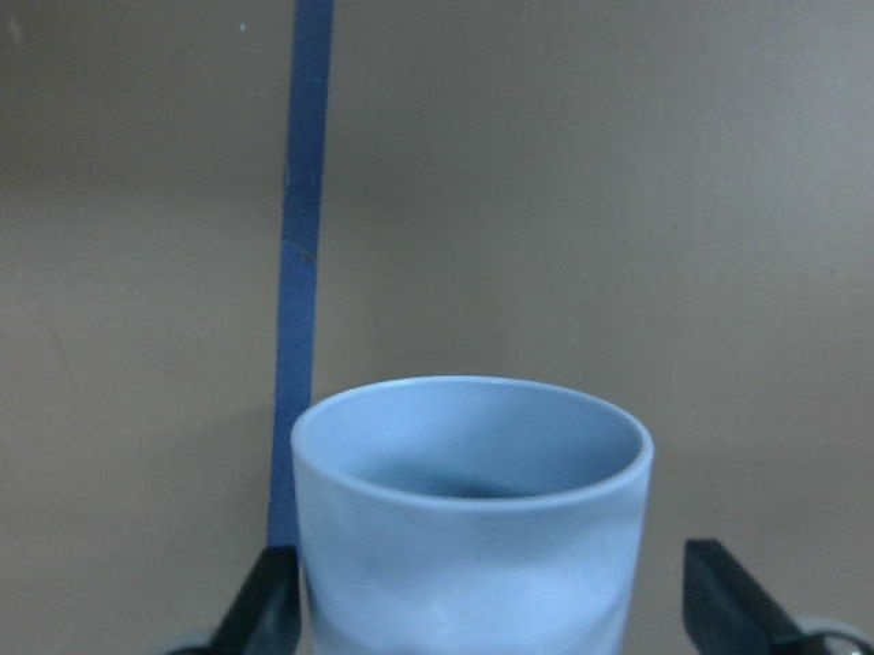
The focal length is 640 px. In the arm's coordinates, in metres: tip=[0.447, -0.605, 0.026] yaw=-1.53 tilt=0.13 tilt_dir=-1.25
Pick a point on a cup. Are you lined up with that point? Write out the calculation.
Cup: at (471, 505)
Going straight down, the gripper lands at: (486, 556)
Error right in the image ≈ -0.008 m
Error up in the image ≈ 0.024 m
Image right, in the arm's axes = (cos(yaw), sin(yaw)) = (cos(-1.53), sin(-1.53)) = (0.041, -0.999)
Image up, in the arm's axes = (-sin(yaw), cos(yaw)) = (0.999, 0.041)
Move = error right * image right + error up * image up = -0.008 * (0.041, -0.999) + 0.024 * (0.999, 0.041) = (0.024, 0.009) m
Goal = tip + move = (0.447, -0.605) + (0.024, 0.009) = (0.471, -0.596) m
Distance to move = sqrt(0.024^2 + 0.009^2) = 0.026 m
Lined up (within 0.02 m)? 0.026 >= 0.02, so no
